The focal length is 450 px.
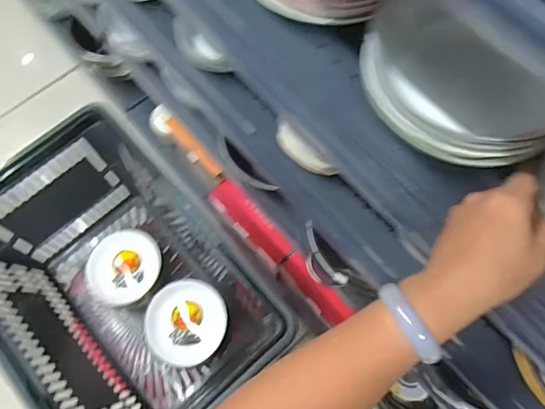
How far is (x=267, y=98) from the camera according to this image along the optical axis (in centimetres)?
63.8

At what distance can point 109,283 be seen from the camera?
2.522ft

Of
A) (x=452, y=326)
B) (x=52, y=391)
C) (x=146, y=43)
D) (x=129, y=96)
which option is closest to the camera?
(x=452, y=326)

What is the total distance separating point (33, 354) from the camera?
0.617 m

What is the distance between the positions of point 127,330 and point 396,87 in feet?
2.128

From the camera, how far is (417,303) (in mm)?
297

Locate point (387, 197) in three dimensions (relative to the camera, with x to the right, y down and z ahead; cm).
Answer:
(16.6, -1.1, 65.0)

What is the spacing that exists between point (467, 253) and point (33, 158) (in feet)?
2.081

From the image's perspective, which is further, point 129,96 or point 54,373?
point 129,96

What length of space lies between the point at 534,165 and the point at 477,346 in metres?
0.299

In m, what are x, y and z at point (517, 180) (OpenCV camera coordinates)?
(0.177, -0.017, 0.324)

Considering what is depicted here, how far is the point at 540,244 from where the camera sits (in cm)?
31.1

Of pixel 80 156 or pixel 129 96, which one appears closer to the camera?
pixel 80 156

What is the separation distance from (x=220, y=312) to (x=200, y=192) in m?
0.560

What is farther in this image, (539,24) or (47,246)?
(47,246)

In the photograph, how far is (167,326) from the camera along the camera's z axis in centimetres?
70.3

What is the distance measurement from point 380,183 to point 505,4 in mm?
442

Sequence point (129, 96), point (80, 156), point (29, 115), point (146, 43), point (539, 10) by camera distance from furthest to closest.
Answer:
point (29, 115), point (129, 96), point (146, 43), point (80, 156), point (539, 10)

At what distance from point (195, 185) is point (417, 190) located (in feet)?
2.356

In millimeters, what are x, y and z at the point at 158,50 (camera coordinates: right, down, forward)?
(-195, -265, 768)

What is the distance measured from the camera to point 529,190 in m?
0.321

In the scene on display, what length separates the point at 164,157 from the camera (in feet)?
4.181

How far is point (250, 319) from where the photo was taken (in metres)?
0.819
